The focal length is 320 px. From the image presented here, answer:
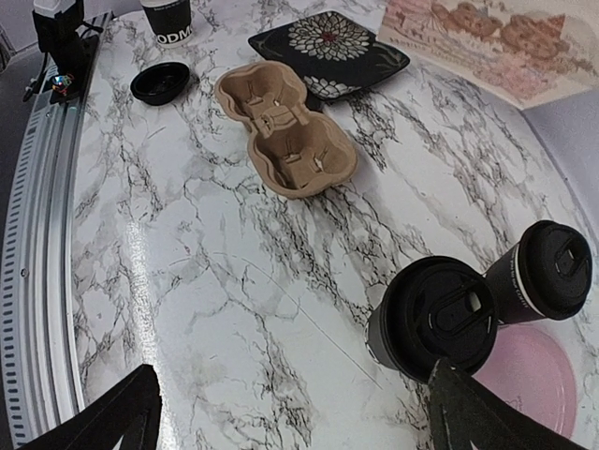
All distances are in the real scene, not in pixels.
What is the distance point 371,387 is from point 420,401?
0.178 feet

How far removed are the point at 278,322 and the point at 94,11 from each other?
0.808m

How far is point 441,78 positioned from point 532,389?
0.477m

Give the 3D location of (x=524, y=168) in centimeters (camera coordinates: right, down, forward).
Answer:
(34.9, -8.2, 39.3)

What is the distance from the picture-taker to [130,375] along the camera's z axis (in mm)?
81

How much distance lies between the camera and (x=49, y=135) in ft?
1.296

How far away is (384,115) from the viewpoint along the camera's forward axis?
1.366ft

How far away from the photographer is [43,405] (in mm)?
239

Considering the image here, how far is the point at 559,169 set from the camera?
15.80 inches

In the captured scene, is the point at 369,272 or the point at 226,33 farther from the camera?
the point at 226,33

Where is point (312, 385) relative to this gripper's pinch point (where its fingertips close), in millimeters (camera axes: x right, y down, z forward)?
(17, 97, 176)

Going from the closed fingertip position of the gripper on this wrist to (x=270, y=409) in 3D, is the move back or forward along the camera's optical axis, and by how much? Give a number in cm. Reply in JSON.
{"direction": "forward", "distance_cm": 16.6}

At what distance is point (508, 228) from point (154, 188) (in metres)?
0.439

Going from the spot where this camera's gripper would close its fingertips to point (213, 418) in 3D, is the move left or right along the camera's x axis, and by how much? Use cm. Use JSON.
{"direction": "left", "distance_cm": 7.2}

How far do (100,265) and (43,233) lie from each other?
0.361 feet

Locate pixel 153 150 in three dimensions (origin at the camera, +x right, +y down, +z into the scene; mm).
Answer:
(-176, -92, 379)

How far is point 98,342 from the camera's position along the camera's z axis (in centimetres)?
27.4

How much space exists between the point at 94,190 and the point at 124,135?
0.090 meters

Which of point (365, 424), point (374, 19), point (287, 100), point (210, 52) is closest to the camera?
point (365, 424)

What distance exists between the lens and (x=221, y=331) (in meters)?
0.289

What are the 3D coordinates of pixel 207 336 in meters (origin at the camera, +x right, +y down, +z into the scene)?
(-0.080, 0.107, 0.286)

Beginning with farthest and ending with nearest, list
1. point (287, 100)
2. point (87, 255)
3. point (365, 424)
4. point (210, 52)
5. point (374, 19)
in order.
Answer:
point (374, 19) → point (210, 52) → point (287, 100) → point (87, 255) → point (365, 424)

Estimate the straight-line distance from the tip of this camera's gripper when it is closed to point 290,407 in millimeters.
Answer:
203

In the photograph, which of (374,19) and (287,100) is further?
(374,19)

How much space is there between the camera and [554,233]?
0.211 metres

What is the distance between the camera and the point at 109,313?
0.946 feet

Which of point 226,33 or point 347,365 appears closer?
point 347,365
